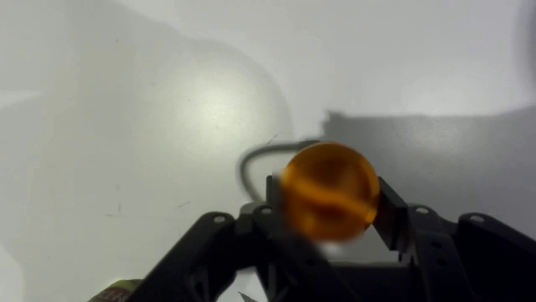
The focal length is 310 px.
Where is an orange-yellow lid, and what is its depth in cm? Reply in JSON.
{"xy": [330, 185], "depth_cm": 14.8}
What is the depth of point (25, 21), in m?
0.23
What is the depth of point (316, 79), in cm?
21.3
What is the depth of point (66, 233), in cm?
24.3
